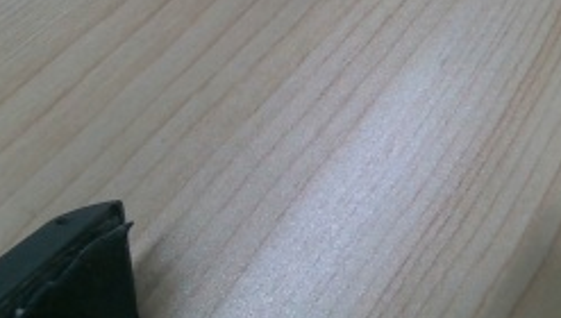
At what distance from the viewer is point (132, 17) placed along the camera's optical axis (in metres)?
0.144

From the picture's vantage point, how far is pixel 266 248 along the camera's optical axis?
10.6 centimetres

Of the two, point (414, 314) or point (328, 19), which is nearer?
point (414, 314)

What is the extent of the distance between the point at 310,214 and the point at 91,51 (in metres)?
0.076

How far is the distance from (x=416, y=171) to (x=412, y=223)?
13 mm

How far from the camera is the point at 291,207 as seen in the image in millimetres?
111

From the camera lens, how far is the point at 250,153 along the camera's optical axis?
0.118 metres

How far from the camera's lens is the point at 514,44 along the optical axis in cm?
12.8

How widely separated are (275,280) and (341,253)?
15 millimetres

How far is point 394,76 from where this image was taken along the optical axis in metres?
0.126

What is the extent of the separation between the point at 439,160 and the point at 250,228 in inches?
1.83

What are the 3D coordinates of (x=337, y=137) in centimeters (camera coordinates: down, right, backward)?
(-0.5, 1.4, -11.9)

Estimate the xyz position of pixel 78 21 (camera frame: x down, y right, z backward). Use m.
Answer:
(-0.038, -0.056, -0.144)

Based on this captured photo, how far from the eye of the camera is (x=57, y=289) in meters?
0.066

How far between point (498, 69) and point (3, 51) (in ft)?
0.433

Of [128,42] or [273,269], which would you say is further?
[128,42]

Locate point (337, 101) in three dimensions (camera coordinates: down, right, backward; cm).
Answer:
(-1.4, 1.4, -12.4)

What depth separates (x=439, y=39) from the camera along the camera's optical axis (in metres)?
0.131

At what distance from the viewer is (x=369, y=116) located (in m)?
0.121

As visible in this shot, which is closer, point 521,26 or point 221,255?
point 221,255

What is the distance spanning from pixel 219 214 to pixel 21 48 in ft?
0.251
